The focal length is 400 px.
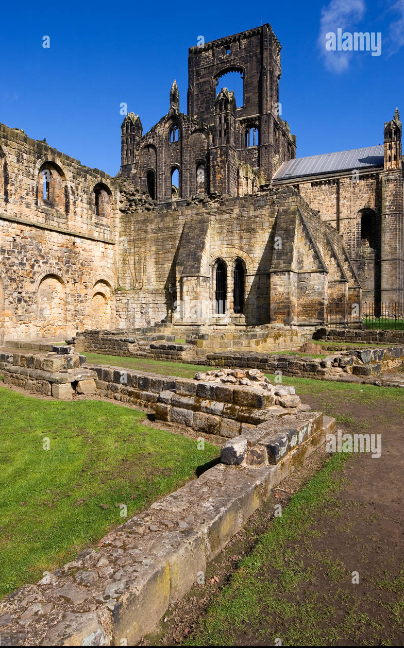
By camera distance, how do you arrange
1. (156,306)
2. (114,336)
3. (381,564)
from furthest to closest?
(156,306) > (114,336) > (381,564)

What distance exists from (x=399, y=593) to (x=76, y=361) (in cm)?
767

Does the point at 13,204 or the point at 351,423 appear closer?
the point at 351,423

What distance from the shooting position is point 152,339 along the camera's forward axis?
1561cm

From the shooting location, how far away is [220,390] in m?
5.91

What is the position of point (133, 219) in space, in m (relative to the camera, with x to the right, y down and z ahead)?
(-3.98, -6.07, 23.37)

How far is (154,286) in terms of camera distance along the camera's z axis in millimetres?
22341

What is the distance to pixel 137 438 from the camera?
553 cm

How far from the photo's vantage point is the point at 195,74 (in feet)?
160

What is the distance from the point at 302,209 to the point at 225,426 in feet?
50.6

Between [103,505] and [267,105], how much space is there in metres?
48.8

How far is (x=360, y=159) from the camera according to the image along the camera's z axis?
38.4 metres

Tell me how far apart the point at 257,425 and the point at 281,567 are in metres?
2.39

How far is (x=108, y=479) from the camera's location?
14.0ft

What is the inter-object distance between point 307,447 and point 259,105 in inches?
1905

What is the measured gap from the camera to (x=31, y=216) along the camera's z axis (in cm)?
1834

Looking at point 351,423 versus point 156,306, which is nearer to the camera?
point 351,423

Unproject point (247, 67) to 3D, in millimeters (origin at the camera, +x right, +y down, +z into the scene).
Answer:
(5142, -29284, 46232)

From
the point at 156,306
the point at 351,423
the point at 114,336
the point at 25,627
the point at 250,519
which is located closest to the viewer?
the point at 25,627

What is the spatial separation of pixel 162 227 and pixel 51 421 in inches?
691

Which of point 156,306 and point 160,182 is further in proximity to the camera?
point 160,182

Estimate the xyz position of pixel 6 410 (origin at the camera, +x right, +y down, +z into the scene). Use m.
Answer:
(-3.43, 1.52, 6.96)

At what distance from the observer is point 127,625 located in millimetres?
2066
